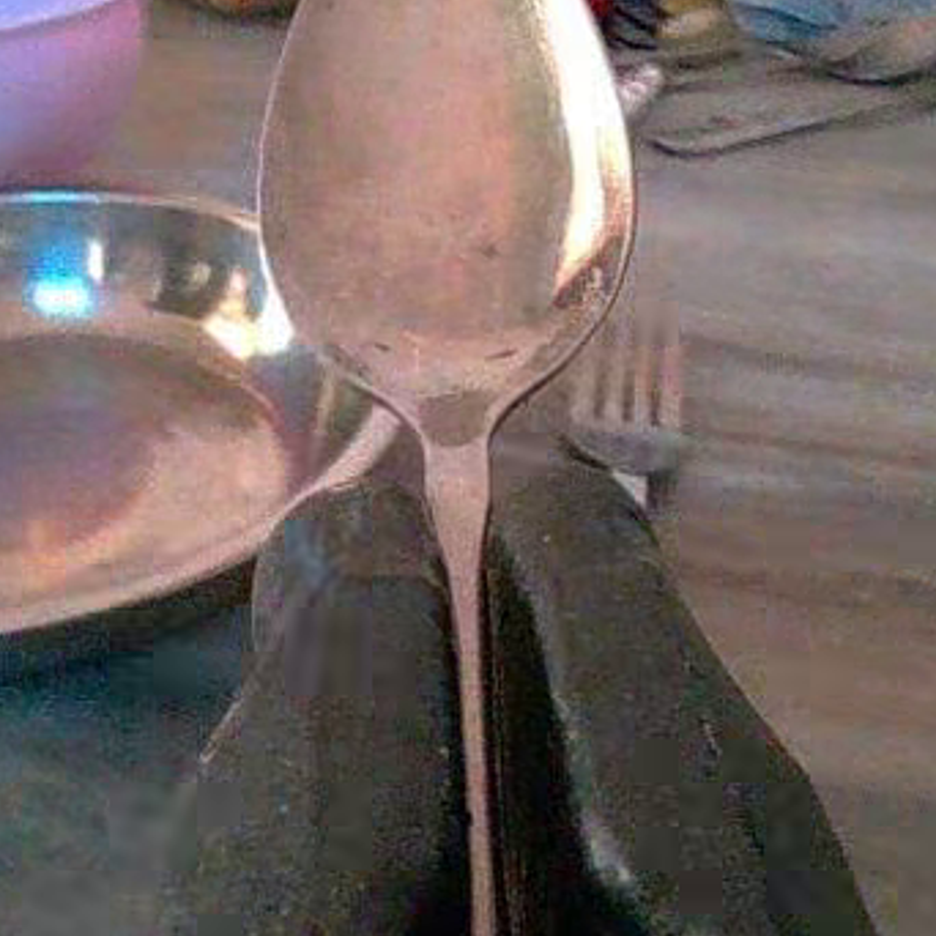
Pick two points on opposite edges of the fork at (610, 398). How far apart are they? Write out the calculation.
Real span ≈ 2.2 cm
Endpoints: (567, 398), (680, 398)
Apparent span = 680 − 567 = 113 px
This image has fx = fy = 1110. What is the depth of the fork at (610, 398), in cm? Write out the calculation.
Depth = focal length × real span / apparent span = 1110 × 2.2 / 113 = 21.6 cm
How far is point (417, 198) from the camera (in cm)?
13.2
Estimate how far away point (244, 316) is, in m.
0.224
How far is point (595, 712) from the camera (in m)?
0.064
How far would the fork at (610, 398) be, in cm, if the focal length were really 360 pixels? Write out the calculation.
Depth = focal length × real span / apparent span = 360 × 2.2 / 113 = 7.0 cm
